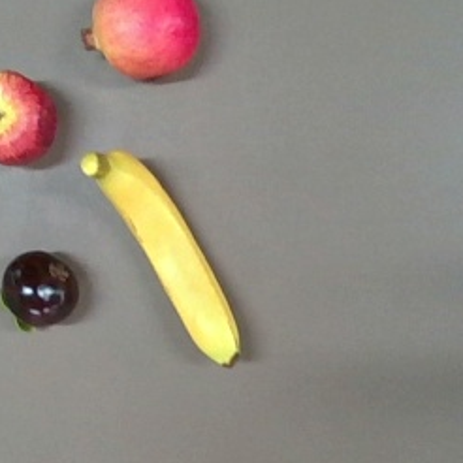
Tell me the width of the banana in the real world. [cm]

4.0

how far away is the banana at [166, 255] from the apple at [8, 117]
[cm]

15.4

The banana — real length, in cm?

18.0

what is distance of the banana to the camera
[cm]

54.9

